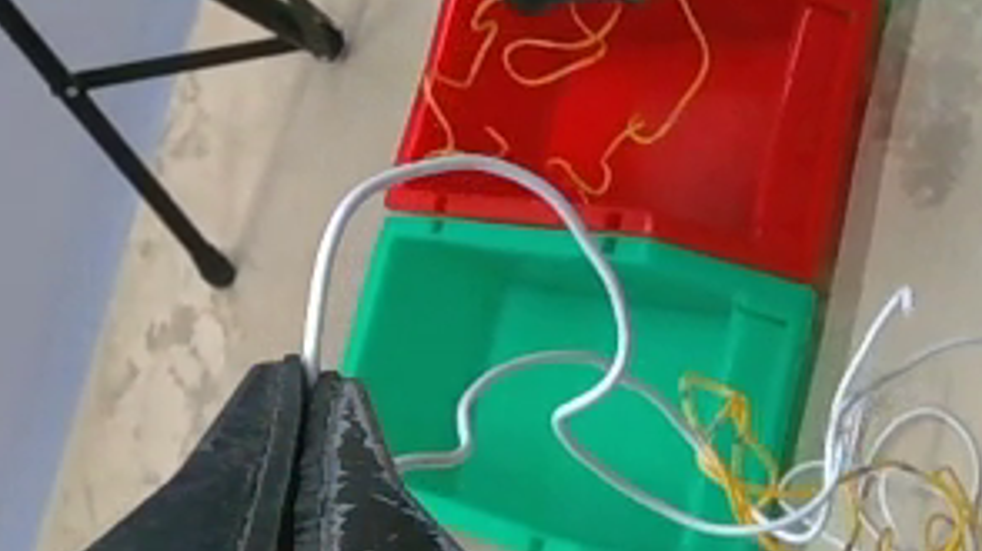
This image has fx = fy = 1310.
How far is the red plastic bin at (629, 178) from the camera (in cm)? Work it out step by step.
Physical size ≈ 18.4 cm
Edges: (439, 25), (856, 133)
Size in pixels = sqrt((856 - 439)^2 + (133 - 25)^2) = 431 px
Distance = focal length * physical size / size in pixels = 1310 * 18.4 / 431 = 55.9 cm
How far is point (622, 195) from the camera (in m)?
0.579
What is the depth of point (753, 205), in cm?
48.2
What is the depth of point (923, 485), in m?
0.454
